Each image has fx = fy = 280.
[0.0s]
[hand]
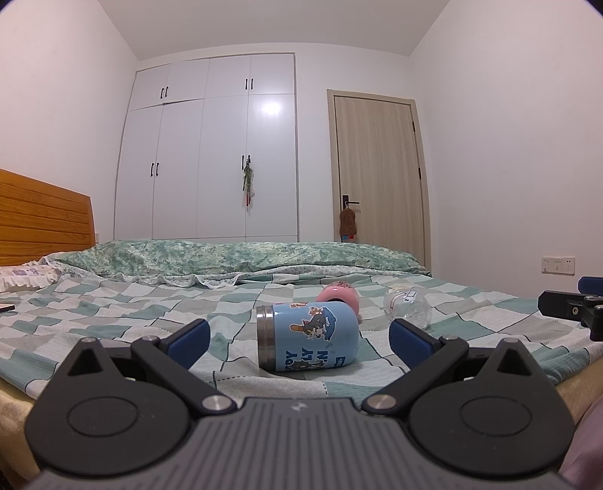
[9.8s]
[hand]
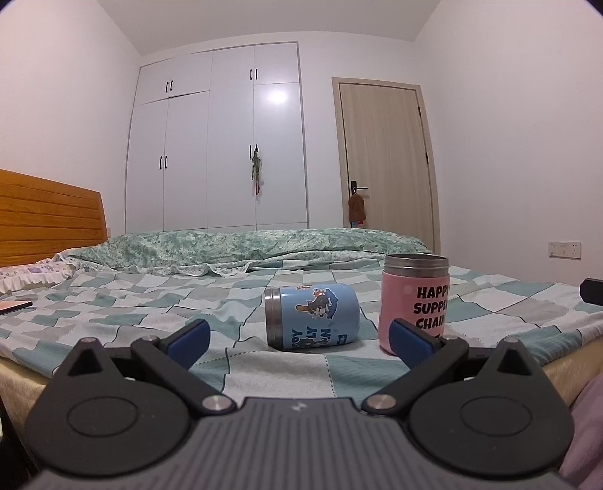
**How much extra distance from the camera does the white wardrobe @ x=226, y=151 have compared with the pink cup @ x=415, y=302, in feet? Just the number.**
6.6

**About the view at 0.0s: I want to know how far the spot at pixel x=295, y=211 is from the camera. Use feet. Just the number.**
7.7

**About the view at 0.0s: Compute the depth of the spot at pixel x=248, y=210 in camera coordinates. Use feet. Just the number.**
7.6

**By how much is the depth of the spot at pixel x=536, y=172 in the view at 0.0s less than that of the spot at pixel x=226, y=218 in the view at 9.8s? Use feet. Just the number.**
3.8

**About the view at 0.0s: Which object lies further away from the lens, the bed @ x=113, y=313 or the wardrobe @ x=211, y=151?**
wardrobe

